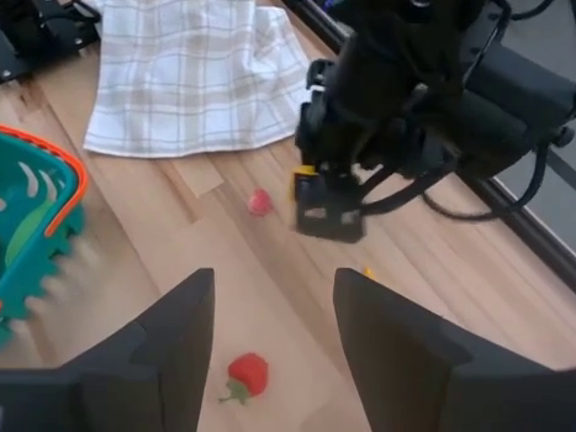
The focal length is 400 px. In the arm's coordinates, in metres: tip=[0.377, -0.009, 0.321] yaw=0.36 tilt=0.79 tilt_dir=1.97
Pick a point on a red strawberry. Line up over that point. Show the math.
Red strawberry: at (247, 384)
Where the gripper would land: (263, 365)
Error right in the picture ≈ -0.016 m
Error up in the picture ≈ -0.019 m
Picture right, in the arm's axes = (cos(yaw), sin(yaw)) = (cos(0.36), sin(0.36)) = (0.936, 0.352)
Picture up, in the arm's axes = (-sin(yaw), cos(yaw)) = (-0.352, 0.936)
Move = error right × picture right + error up × picture up = -0.016 × (0.936, 0.352) + (-0.019) × (-0.352, 0.936) = (-0.008, -0.023) m
Target = tip + move = (0.377, -0.009) + (-0.008, -0.023) = (0.369, -0.032) m
Distance to move = √((-0.008)² + (-0.023)²) = 0.024 m
Lined up before the move (within 0.02 m)? 0.024 ≥ 0.02, so no
